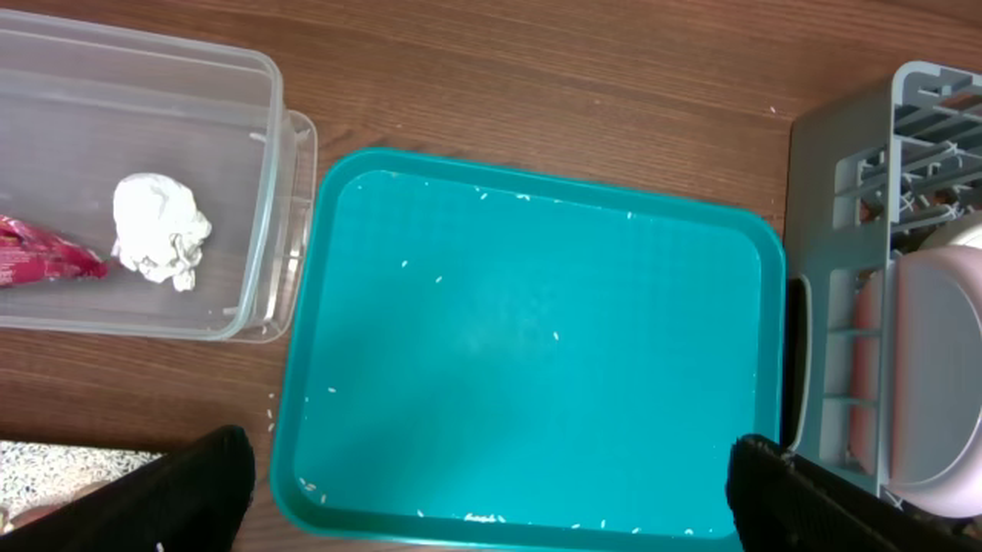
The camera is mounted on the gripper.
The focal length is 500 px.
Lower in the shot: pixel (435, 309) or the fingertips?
The fingertips.
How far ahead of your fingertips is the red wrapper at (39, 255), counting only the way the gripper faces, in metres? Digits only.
0.244
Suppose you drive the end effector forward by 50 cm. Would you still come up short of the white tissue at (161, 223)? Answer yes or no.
No.
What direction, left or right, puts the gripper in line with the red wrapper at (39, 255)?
left
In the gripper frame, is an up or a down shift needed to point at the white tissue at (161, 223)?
down
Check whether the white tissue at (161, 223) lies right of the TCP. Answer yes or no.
No.
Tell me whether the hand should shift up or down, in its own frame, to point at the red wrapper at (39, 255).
down
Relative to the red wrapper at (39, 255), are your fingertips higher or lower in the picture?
Lower.
